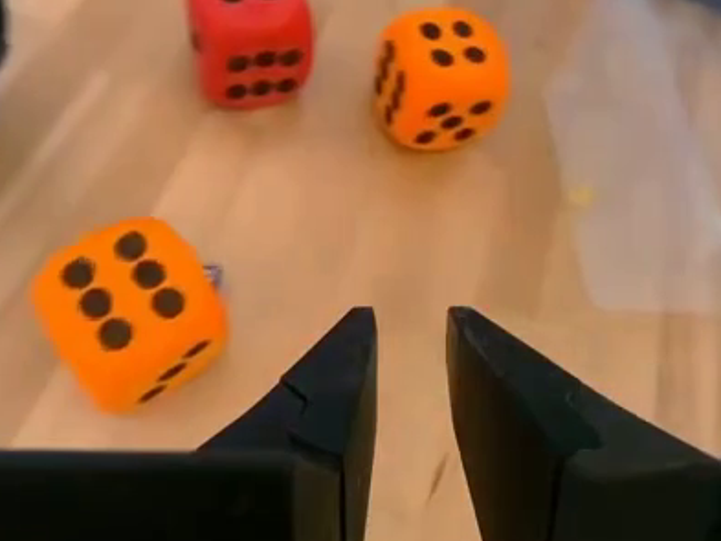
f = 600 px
**A caption banner slides in from one edge of the photo. From which edge, bottom or top, must it come to cover the orange die at (x=129, y=307) before the red die at (x=252, y=28)?
A) bottom
B) top**
A

**For someone standing in front of the camera and facing it, is the red die at (x=252, y=28) to their right or left?
A) left
B) right**
B

**Which side should I shove the orange die at (x=129, y=307) from, right or left, so it slides out of the frame across the more distant side edge?
A) left
B) right**
A

**Starting at the orange die at (x=129, y=307) in the picture, which direction, left or right, leads horizontally to the red die at (x=252, y=28)?
A) right
B) left**
A

